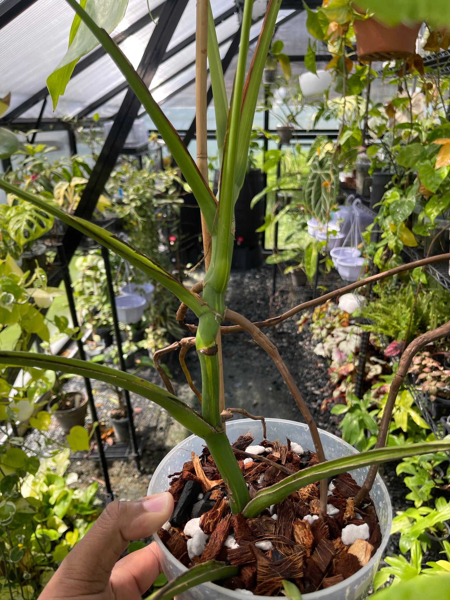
Length of the straight line joining the small black plastic pot @ (71, 413) and the terracotta hanging pot @ (384, 40) in m?
1.48
Length of the straight line joining the spot at (86, 463) and the spot at (217, 507) in m?
1.38
Length of the straight line joining the spot at (66, 141) and the spot at (147, 423) in m?
1.50
Range to the terracotta hanging pot @ (384, 40) in m?
1.20
Please verify whether the lens is less than 0.76 m from the small black plastic pot @ (71, 413).
No.
Give the depth of the spot at (86, 463) relative to the camera. Answer in m.
1.86
What is the distance between the camera and the spot at (147, 423) in m?
2.09
Is distance camera to the spot at (66, 141) smaller than 6.6 m?
Yes.
